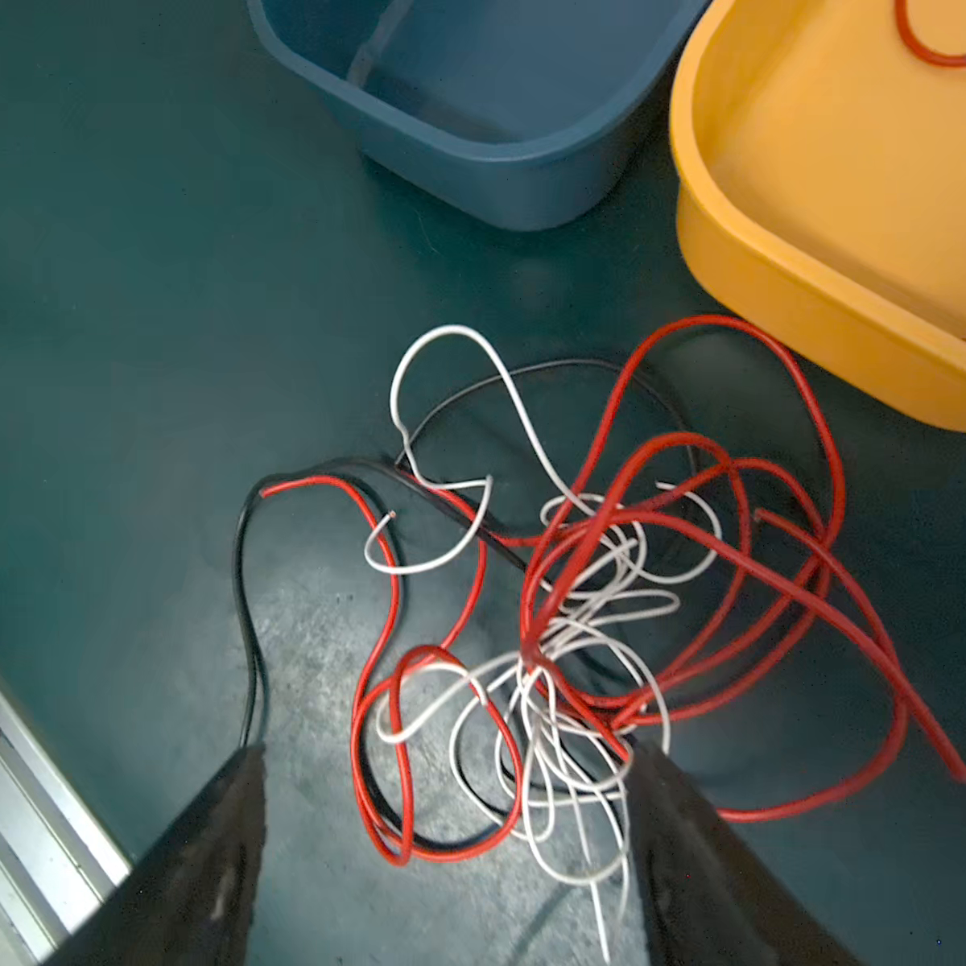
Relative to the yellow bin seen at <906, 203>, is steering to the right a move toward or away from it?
Toward.
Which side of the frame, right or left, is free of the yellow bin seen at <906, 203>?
Left.
